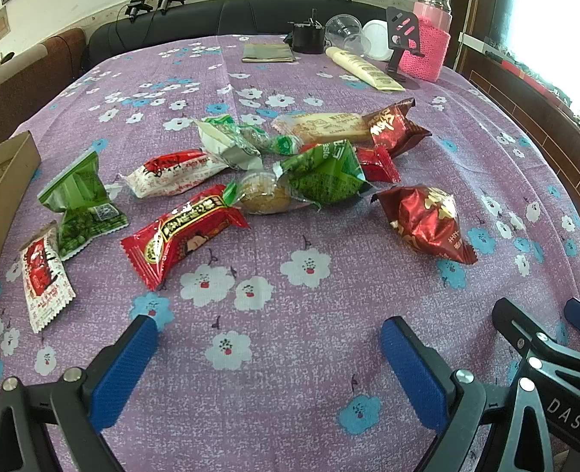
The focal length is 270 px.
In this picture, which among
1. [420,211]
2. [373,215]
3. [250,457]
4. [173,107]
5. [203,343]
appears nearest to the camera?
[250,457]

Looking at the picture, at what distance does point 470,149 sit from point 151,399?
0.332 metres

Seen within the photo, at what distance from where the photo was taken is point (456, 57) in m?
1.010

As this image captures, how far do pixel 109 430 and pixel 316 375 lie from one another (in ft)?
0.315

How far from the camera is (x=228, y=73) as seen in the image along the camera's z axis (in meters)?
0.288

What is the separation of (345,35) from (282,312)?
480mm

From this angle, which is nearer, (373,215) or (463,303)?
(463,303)

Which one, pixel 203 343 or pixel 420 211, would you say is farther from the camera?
pixel 420 211

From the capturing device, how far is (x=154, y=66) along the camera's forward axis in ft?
1.121

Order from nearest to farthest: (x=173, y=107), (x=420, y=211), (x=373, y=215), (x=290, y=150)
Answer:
(x=420, y=211) < (x=373, y=215) < (x=290, y=150) < (x=173, y=107)

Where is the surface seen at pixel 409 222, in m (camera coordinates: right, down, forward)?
(0.065, -0.007, 0.133)

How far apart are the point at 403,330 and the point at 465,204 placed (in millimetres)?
133

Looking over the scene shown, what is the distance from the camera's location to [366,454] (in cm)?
7.6

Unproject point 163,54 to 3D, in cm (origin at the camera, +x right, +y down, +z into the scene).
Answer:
(-24.5, -37.2, 39.4)

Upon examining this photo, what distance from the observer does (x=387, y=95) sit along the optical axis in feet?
0.906

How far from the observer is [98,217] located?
0.124m

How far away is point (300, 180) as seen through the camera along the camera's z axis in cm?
13.4

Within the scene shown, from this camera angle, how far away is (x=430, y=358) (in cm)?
7.3

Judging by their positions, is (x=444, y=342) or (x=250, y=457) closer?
(x=250, y=457)

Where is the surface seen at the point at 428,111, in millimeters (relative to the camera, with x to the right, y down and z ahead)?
(168, -149, 260)

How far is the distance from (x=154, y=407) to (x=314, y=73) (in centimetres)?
37.8

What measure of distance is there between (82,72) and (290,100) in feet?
5.350

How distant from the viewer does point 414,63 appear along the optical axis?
1.110ft
